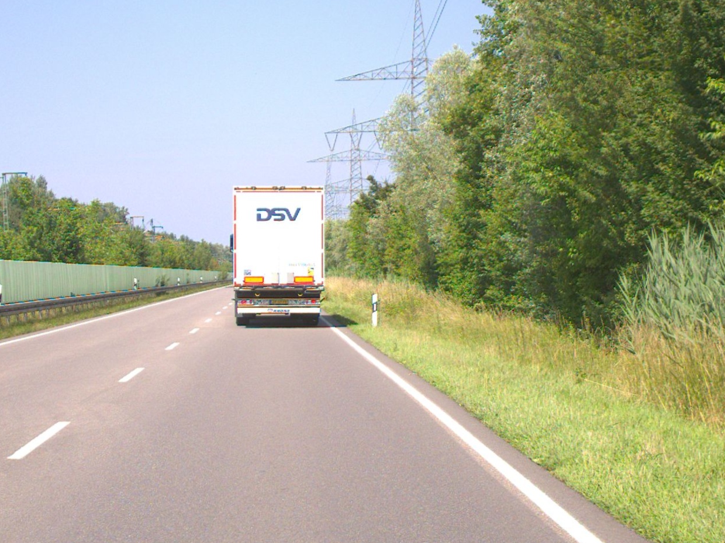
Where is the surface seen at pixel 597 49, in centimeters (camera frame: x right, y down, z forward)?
(449, -421, 3855)

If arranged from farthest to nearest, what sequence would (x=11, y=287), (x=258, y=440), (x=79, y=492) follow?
(x=11, y=287) → (x=258, y=440) → (x=79, y=492)

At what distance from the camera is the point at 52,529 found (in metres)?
11.6

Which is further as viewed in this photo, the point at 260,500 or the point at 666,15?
the point at 666,15

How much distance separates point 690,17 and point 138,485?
749 inches

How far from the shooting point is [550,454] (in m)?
16.1

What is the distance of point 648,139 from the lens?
118 ft

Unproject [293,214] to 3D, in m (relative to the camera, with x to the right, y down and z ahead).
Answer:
(-1.89, -1.56, 55.21)

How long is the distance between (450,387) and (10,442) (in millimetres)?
9025

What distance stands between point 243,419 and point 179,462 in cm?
422

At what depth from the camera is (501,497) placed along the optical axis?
43.6ft

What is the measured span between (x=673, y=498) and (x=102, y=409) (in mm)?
10828

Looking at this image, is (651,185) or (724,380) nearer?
(724,380)

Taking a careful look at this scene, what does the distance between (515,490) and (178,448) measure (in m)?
4.10

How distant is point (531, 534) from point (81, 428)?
838 centimetres

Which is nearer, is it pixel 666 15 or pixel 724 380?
pixel 724 380

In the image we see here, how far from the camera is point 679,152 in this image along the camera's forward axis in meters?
35.5

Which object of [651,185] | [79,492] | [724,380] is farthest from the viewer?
[651,185]

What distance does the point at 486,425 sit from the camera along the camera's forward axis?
19.3m

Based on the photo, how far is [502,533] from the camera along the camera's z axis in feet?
37.8

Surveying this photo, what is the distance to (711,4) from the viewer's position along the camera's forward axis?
3195 cm

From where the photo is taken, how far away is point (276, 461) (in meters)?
15.7

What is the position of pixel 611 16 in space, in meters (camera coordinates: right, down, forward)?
(4.75, -4.84, 38.51)
